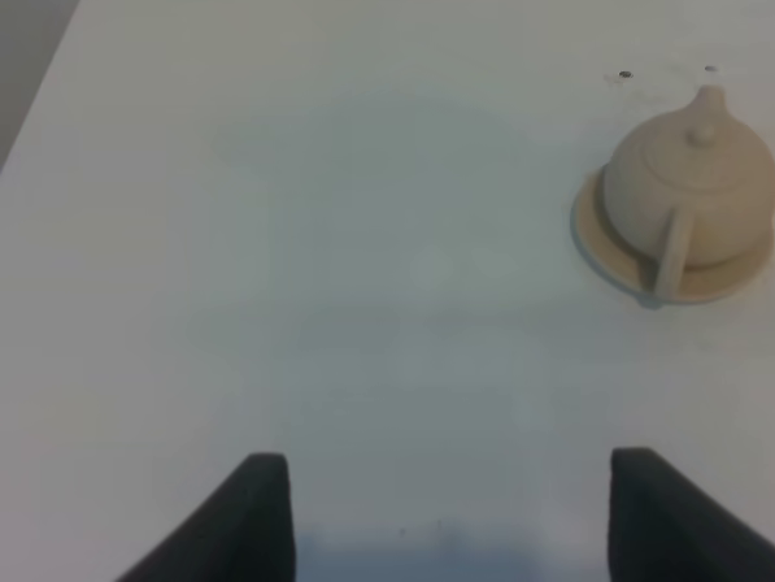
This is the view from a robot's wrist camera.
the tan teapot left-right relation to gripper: Right
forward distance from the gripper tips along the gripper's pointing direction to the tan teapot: 0.277 m
